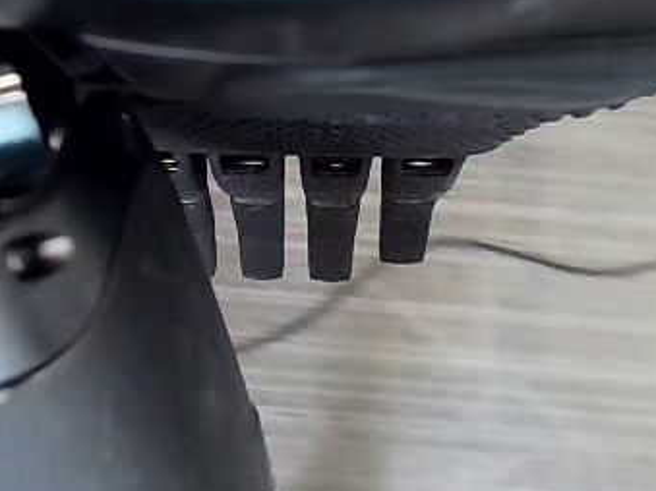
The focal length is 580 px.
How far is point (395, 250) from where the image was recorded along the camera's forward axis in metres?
0.191

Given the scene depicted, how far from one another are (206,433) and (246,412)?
0.012 metres

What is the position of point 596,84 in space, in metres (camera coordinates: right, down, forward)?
(0.031, -0.019, 0.069)

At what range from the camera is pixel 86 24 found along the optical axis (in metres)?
0.053

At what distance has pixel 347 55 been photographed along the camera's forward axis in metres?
0.060

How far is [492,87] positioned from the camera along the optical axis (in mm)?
69

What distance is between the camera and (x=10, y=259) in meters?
0.049

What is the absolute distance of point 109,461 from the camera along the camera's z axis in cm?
5.8

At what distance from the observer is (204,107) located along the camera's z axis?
72 mm

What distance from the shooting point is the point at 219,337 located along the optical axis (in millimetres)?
72

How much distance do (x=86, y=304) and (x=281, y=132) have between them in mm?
41

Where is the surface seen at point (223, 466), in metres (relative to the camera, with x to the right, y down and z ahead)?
(-0.013, 0.027, 0.072)

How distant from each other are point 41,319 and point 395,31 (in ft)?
0.139

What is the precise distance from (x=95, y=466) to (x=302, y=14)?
48 mm

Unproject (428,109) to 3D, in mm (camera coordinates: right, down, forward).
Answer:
(13, -17, 75)

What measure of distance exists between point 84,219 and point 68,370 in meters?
0.014

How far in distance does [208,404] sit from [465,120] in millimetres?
50

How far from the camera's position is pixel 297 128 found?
82 millimetres
